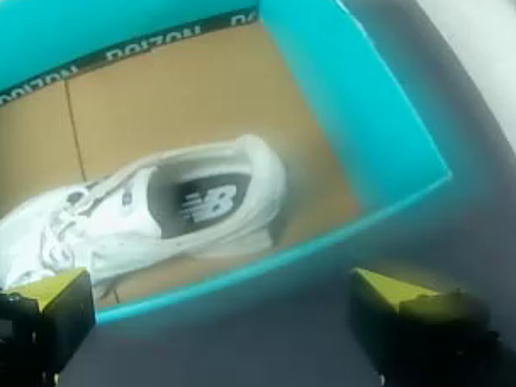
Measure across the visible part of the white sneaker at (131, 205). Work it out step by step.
Real span ≈ 7.3 cm
Edge pixels: (124, 168), (144, 266)
Apparent span = sqrt((144 - 124)^2 + (266 - 168)^2) = 100 px
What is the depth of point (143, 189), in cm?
23.4
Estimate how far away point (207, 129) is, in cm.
37.7
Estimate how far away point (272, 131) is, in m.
0.373
